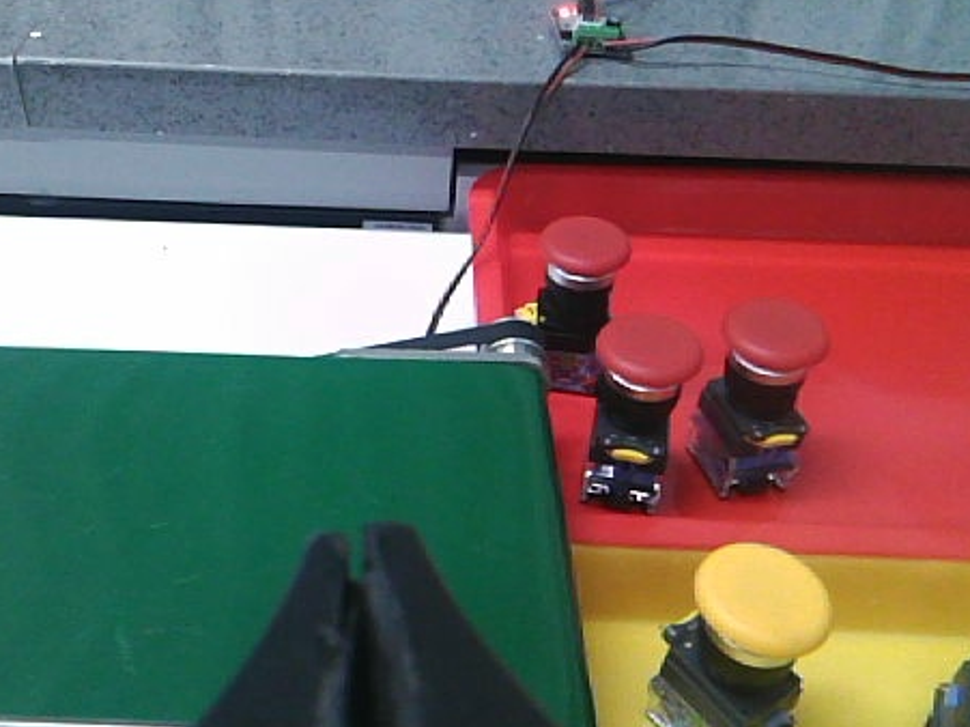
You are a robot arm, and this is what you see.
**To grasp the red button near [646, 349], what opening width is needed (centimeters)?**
Best guess: 3.7 centimeters.

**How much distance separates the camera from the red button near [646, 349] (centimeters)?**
The camera is 38.6 centimeters from the red button near [646, 349].

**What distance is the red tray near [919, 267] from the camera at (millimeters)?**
Looks like 550 millimeters.

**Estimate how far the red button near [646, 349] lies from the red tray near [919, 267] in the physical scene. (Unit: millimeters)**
Roughly 251 millimeters.

